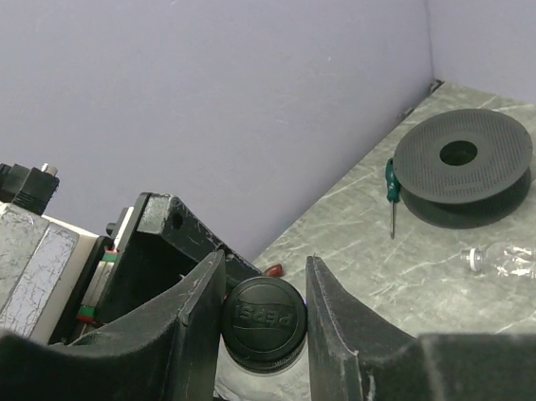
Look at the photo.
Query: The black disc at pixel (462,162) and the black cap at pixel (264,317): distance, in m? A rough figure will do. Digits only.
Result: 0.60
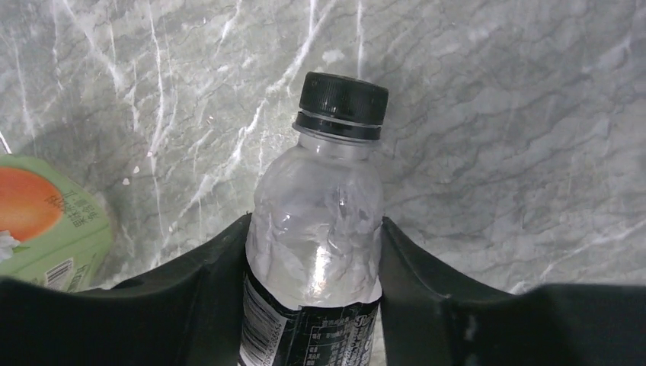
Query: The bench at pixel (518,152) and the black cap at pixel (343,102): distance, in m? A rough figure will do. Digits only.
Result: 0.08
